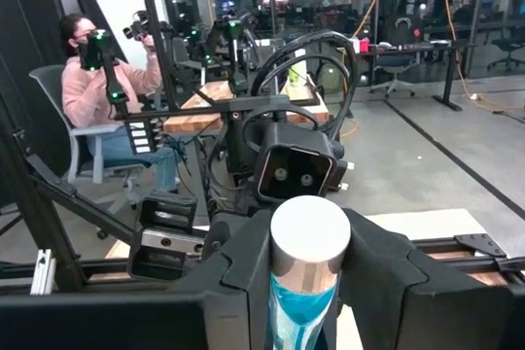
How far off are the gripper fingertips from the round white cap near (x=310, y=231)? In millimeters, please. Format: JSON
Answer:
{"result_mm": 22}
